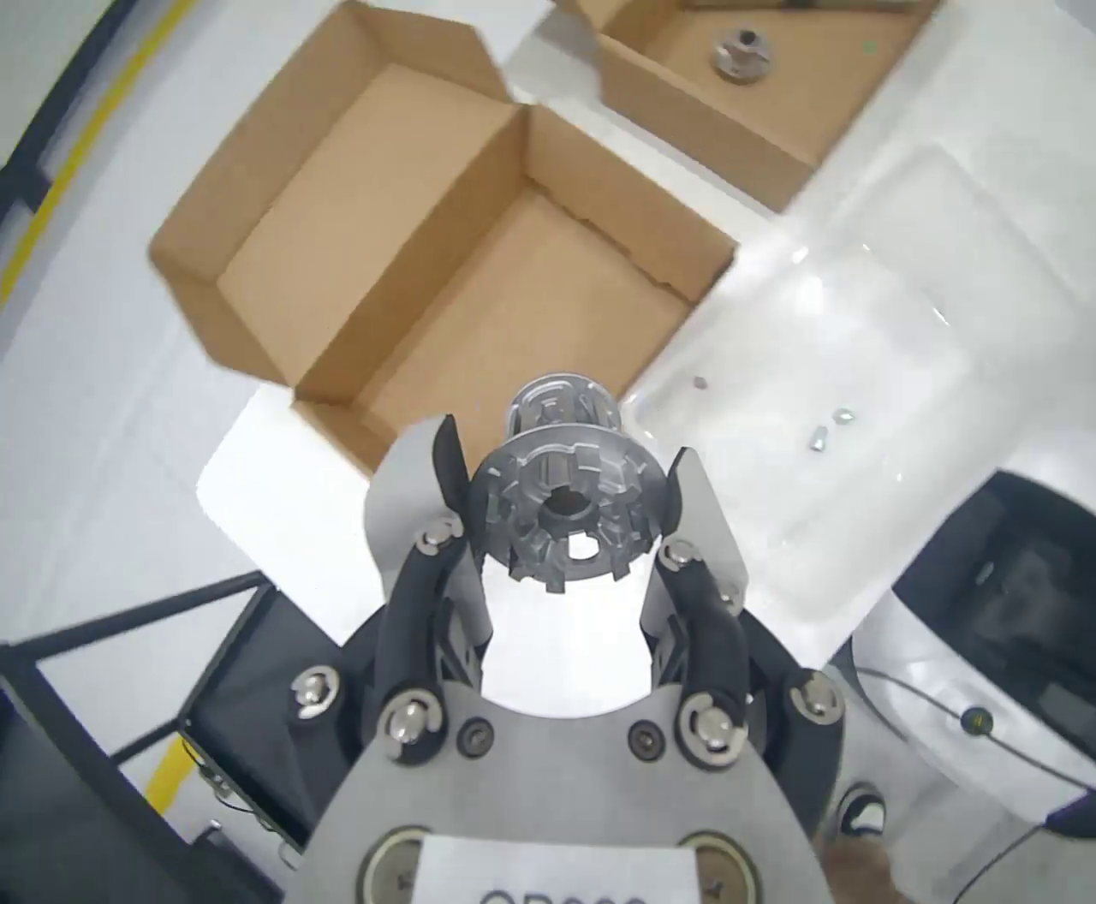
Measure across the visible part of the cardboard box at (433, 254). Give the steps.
Actual size ≈ 32.5 cm
Edge pixels: (304, 414), (550, 111)
Apparent size = √((550 - 304)² + (414 - 111)²) = 390 px
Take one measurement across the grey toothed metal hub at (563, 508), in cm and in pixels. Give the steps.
Actual size ≈ 6.3 cm
Edge pixels: (529, 576), (617, 406)
Apparent size = √((617 - 529)² + (576 - 406)²) = 191 px
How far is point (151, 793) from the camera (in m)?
1.185
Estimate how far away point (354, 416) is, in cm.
39.8
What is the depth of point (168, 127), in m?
1.147
